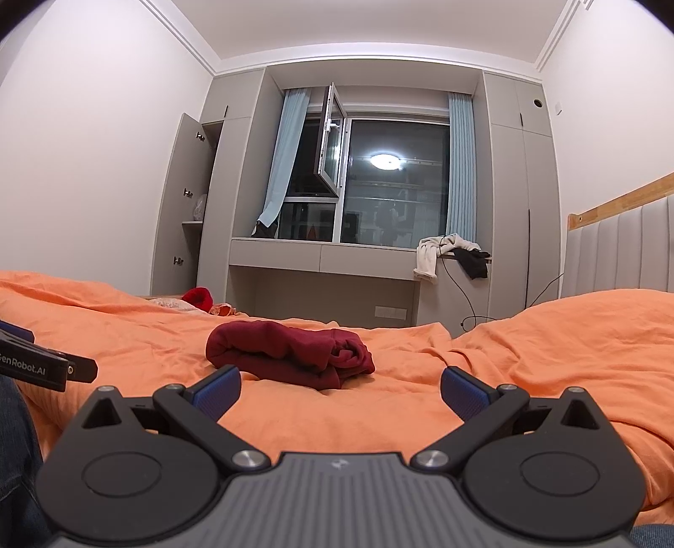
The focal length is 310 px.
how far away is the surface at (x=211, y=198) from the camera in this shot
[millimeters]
2196 millimeters
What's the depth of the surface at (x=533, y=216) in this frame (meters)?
1.822 meters
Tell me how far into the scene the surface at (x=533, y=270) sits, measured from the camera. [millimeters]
1820 millimeters
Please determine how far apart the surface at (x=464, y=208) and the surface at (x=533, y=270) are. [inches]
30.9 inches
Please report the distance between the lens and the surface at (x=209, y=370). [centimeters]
39.4 centimeters
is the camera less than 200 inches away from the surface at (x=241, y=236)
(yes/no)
yes
